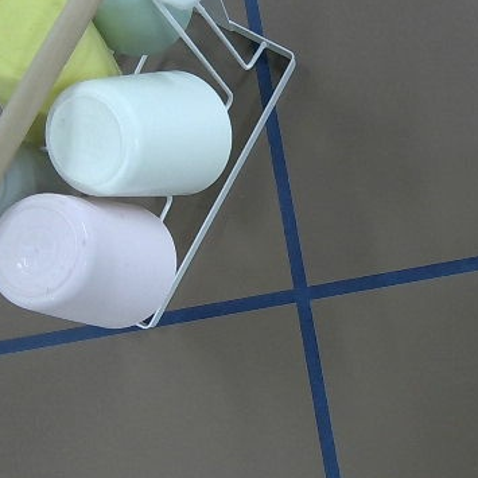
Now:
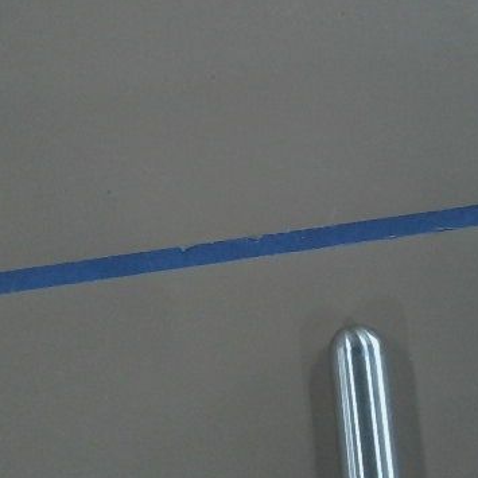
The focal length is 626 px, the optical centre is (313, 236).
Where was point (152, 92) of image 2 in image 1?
out of view
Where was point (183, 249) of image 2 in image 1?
out of view
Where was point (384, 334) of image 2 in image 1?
out of view
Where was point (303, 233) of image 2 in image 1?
out of view
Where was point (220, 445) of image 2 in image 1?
out of view
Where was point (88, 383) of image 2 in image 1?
out of view
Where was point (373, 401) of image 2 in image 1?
out of view
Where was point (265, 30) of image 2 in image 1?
out of view
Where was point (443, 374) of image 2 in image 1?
out of view
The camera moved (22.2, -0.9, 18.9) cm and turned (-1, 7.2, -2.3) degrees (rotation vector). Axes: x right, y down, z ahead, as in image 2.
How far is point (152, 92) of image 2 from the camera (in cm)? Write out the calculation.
In image 1: out of view, so can't triangulate
Estimated depth: about 28.8 cm
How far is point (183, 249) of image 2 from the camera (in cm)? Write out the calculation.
In image 1: out of view, so can't triangulate
Estimated depth: about 28.2 cm
